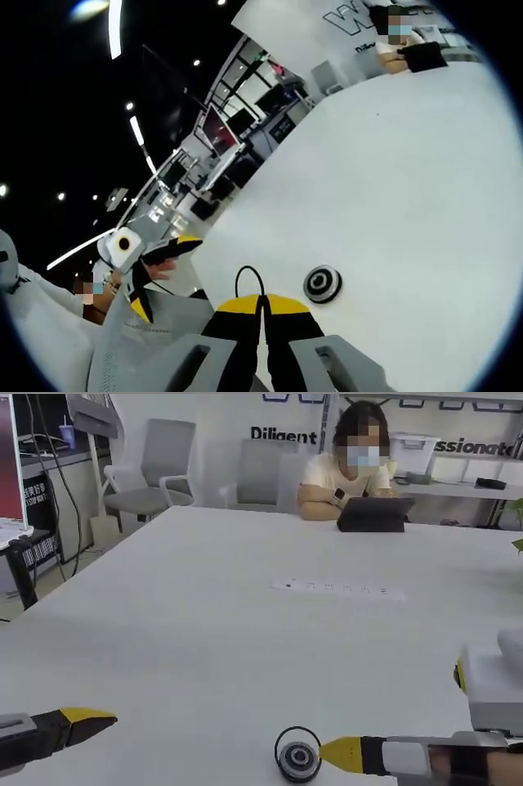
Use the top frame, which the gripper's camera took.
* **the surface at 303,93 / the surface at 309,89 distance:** 13 cm
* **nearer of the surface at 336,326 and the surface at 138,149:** the surface at 336,326
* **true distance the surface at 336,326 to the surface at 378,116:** 47 cm
